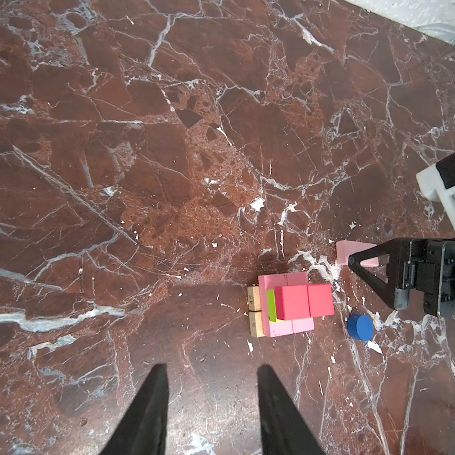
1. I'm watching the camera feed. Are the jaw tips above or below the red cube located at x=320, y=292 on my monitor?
below
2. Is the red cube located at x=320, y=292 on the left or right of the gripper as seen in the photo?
right
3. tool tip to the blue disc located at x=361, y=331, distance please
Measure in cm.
31.3
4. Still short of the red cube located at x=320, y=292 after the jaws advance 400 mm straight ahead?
no
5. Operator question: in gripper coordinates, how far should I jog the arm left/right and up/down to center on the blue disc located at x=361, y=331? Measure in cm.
right: 18.9, down: 16.8
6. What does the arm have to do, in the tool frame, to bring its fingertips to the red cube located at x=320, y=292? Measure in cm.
right: 10.9, down: 8.4, forward: 15.1
